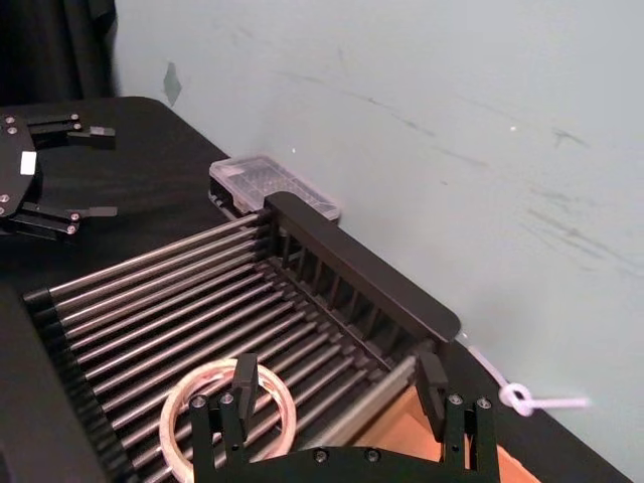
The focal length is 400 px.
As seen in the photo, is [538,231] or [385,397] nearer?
[385,397]

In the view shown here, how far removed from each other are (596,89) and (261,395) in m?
0.318

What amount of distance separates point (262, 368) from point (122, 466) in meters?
0.112

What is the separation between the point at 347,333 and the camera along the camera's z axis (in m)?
0.368

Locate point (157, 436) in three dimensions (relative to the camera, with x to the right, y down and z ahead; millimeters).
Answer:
(-117, 133, 276)

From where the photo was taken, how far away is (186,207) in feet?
1.647

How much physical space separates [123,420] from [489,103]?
1.160 ft

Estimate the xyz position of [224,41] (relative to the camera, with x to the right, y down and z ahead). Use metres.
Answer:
(-0.136, -0.282, 0.538)

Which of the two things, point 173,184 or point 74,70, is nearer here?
point 173,184

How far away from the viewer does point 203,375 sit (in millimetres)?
305

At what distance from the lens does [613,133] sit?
0.823 ft

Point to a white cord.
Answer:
(523, 398)

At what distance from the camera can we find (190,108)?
2.223 ft

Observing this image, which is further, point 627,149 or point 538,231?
point 538,231

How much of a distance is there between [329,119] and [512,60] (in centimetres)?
20.2

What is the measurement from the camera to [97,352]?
12.17 inches

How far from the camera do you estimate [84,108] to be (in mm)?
681

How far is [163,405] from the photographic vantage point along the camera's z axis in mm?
294
